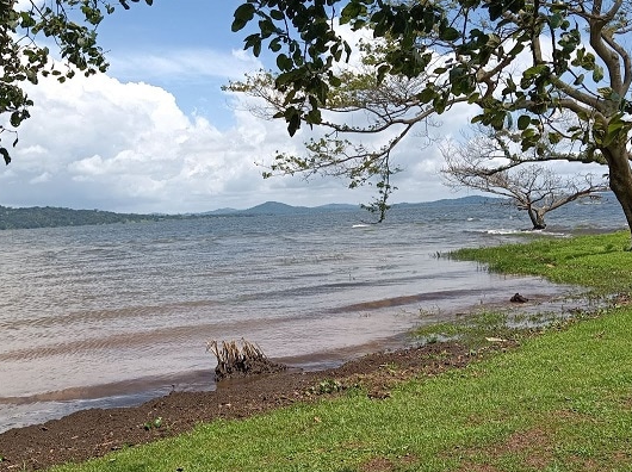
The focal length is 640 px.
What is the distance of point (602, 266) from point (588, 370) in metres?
12.5

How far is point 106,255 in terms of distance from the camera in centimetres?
5209

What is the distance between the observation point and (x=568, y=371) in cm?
853

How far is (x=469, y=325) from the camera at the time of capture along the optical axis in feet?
44.7

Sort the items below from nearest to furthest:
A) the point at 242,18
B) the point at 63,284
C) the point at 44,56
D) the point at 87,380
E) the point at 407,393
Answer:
the point at 242,18
the point at 44,56
the point at 407,393
the point at 87,380
the point at 63,284

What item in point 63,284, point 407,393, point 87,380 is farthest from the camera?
point 63,284

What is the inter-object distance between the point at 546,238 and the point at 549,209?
1612 millimetres

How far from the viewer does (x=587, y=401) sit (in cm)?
707

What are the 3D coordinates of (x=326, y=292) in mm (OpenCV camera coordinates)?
(355, 1890, 21494)

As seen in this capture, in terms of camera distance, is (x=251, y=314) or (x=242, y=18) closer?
(x=242, y=18)

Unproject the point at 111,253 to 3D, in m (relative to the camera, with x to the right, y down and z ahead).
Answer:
(-17.10, 1.45, 55.09)

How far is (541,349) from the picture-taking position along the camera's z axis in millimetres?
10158

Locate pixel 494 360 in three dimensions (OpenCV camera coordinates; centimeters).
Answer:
(279, 195, 994)

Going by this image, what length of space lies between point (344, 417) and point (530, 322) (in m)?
6.93

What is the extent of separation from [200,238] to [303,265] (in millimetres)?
43009

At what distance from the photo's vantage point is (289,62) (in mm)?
2829

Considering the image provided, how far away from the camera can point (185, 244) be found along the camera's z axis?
62.0 m

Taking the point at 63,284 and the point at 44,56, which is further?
the point at 63,284

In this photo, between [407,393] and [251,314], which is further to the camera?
[251,314]

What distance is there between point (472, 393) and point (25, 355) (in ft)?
35.6

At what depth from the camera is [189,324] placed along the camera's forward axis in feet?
57.3

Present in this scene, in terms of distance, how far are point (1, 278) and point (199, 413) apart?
30849mm

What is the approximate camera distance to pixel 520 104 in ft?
9.36
